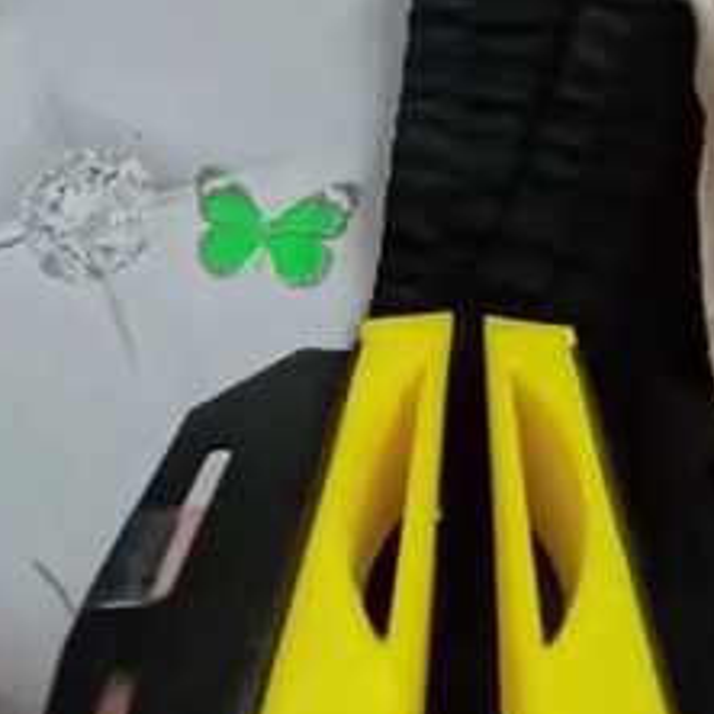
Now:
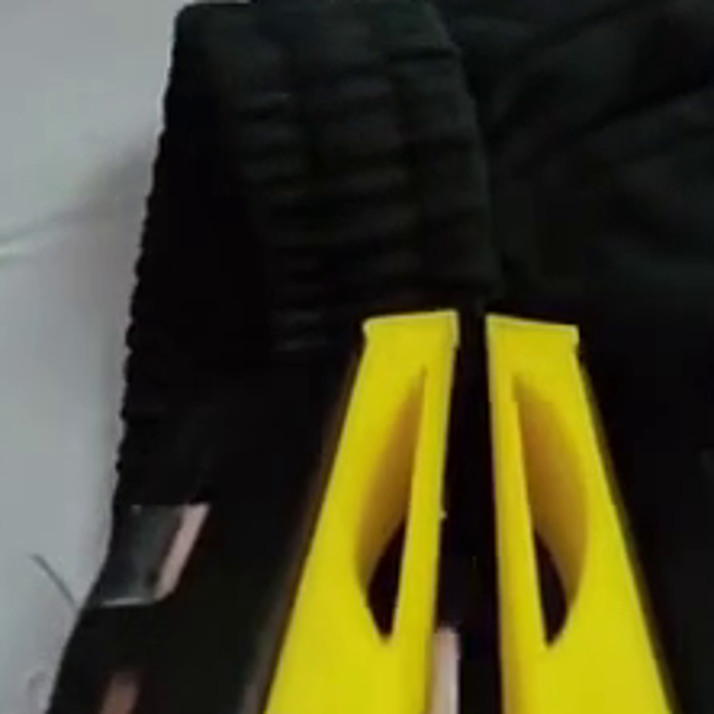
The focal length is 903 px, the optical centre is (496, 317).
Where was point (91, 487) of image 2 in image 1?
out of view
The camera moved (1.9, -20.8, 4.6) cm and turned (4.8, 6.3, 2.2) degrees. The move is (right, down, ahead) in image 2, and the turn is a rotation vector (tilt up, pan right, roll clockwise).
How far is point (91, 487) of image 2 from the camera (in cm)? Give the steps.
In image 1: out of view, so can't triangulate
Depth ≈ 18.1 cm
